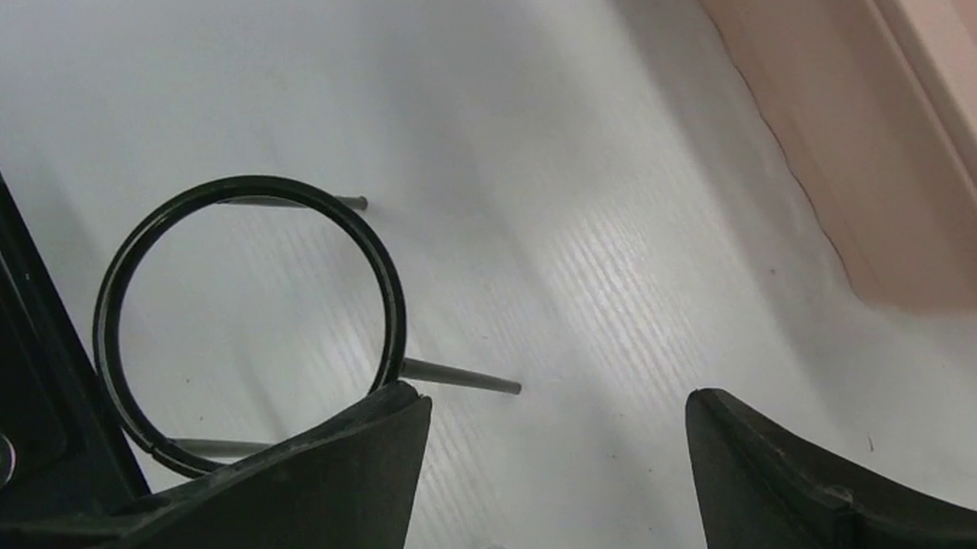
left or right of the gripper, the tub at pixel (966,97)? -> Right
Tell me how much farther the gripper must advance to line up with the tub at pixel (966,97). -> 51 millimeters
